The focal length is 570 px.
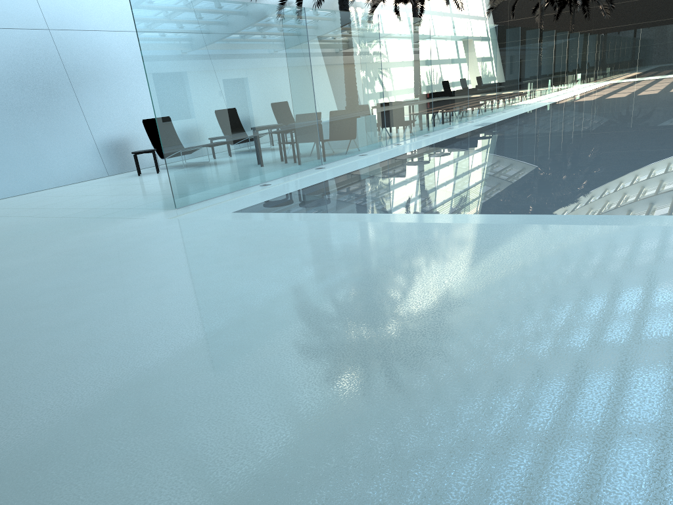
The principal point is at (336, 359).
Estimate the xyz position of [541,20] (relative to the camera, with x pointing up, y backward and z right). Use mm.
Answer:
(16031, -27153, 9733)

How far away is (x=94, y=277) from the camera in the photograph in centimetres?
512

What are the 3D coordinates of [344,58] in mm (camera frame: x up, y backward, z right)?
(5912, -11260, 149)

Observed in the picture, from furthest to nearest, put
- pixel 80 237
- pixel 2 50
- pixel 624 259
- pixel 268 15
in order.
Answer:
1. pixel 2 50
2. pixel 268 15
3. pixel 80 237
4. pixel 624 259

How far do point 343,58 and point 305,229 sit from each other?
6.96 meters

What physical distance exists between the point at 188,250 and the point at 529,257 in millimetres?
3274

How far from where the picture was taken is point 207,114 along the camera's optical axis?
8.40 meters

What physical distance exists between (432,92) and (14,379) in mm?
14432

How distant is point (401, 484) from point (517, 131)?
13.4 meters

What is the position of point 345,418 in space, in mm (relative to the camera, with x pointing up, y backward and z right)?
(-255, -2464, 38)

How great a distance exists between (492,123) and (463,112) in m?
1.22

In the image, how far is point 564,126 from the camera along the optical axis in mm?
13365

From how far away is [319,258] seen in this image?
488cm

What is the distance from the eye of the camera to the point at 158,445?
2428mm

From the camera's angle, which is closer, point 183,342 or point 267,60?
point 183,342

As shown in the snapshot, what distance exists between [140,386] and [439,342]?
1.59 metres

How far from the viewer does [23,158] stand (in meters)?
12.2

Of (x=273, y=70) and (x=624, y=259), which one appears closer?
(x=624, y=259)

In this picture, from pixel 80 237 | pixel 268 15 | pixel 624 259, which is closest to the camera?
pixel 624 259

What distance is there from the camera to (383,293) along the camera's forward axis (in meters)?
3.89

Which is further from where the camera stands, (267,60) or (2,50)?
(2,50)

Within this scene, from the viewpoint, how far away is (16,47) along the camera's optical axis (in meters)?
12.3

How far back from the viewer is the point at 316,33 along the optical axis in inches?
409
